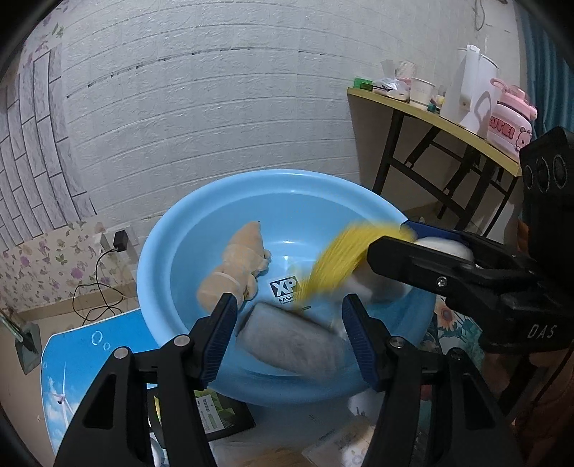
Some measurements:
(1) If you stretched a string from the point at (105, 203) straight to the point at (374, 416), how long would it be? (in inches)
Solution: They're about 31.5 in apart.
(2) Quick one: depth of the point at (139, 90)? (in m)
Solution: The point at (139, 90) sits about 0.369 m away.
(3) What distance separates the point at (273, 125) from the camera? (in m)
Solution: Depth: 0.610 m.
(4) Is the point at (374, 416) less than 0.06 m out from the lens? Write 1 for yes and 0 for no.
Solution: 0
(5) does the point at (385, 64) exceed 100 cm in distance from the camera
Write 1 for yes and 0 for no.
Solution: 0
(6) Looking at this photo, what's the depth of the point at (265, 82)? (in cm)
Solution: Roughly 50.4 cm.
